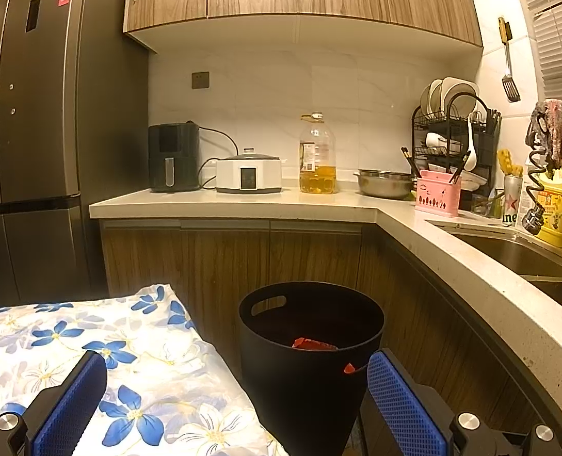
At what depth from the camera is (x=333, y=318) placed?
55.8cm

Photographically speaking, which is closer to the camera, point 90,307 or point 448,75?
point 90,307

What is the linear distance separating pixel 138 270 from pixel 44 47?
2.957 ft

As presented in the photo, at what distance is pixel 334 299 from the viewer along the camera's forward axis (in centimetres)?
55.7

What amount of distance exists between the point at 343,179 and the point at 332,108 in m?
0.351

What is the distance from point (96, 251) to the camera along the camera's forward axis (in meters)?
1.026

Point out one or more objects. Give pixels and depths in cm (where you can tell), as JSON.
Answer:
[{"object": "black round trash bin", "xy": [310, 384], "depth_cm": 36.8}, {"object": "air fryer", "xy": [174, 157], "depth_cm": 126.4}, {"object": "sink", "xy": [548, 260]}, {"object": "L-shaped counter", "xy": [238, 206], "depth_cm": 98.5}, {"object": "oil bottle", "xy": [317, 155], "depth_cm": 128.3}]

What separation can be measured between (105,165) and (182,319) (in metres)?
0.826

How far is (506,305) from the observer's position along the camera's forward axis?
307 millimetres

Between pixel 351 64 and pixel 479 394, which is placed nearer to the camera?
pixel 479 394

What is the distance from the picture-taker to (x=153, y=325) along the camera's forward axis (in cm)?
54.6

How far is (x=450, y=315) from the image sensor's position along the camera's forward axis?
1.628 feet

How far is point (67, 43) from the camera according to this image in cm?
74.5

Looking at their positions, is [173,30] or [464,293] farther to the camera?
[173,30]

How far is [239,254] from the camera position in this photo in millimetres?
1029

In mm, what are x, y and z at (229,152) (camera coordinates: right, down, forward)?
(-238, -362, 1487)

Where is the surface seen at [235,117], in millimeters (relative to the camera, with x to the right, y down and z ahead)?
(-204, -538, 1468)

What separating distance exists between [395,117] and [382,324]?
1.305 metres
